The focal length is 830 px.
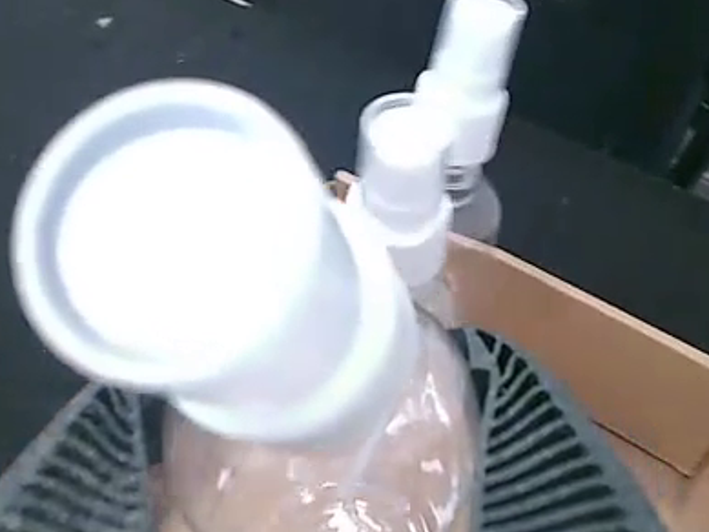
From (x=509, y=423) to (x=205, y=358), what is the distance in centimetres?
4.8

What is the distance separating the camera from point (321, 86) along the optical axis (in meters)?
0.393

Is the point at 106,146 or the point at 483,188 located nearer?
the point at 106,146

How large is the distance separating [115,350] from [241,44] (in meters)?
0.360

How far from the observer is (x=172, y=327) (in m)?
0.069

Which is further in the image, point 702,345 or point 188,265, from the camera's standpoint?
point 702,345

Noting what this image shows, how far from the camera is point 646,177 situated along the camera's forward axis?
1.219 ft

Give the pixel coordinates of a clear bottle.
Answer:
(303, 469)

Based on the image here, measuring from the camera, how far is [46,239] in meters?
0.071

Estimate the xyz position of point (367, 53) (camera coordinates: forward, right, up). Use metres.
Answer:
(0.412, 0.006, 0.107)

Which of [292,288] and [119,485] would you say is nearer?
[292,288]

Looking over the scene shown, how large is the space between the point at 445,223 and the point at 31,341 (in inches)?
6.65

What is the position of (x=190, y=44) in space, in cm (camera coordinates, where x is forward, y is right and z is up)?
(40.4, -8.1, 10.9)

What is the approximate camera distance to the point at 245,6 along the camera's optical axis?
0.429 meters

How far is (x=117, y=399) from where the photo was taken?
0.342 ft

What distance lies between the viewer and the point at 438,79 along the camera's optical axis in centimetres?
20.8

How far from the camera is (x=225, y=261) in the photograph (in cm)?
7.0

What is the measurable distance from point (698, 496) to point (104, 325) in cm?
23.9
